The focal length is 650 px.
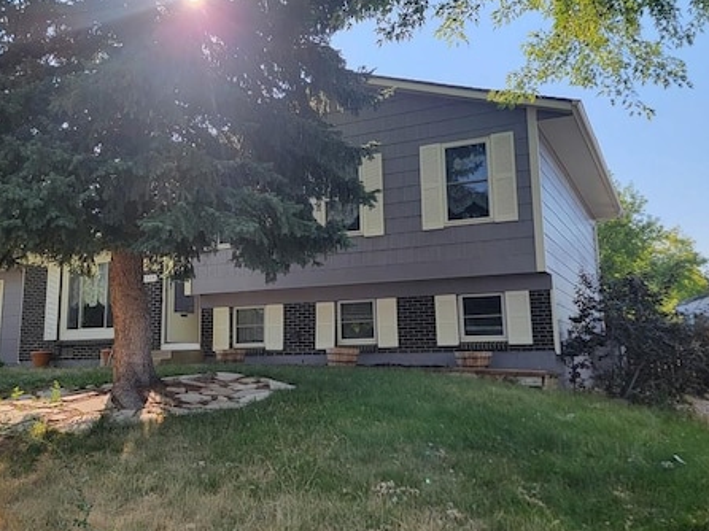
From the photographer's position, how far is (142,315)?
808 centimetres

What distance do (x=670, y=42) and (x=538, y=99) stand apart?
3639 mm

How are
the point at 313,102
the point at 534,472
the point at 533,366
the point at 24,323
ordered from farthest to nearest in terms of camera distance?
1. the point at 24,323
2. the point at 533,366
3. the point at 313,102
4. the point at 534,472

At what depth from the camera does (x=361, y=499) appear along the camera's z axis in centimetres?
453

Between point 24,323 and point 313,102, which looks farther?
point 24,323

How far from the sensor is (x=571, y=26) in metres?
7.77

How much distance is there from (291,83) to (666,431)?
608 cm

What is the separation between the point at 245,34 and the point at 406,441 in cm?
482

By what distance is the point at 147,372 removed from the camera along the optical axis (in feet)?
26.7

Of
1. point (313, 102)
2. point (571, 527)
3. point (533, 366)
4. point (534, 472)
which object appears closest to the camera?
point (571, 527)

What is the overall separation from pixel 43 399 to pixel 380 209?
7349 mm

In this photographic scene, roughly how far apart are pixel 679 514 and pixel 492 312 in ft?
26.2

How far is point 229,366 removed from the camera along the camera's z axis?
1134cm

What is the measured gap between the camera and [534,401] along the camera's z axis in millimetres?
8648

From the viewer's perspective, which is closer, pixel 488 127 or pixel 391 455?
pixel 391 455

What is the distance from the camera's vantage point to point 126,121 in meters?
6.76

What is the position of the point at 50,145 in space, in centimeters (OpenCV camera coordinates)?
(-305, -120, 625)

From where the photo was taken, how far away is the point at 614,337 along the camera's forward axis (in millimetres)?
11341

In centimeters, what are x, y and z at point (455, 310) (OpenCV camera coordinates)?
(189, 85, 1258)

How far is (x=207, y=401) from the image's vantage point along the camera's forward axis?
7987 mm

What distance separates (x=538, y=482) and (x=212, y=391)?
4.72 metres

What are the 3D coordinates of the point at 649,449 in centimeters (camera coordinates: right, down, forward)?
(282, 176, 660)

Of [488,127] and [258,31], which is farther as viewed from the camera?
[488,127]
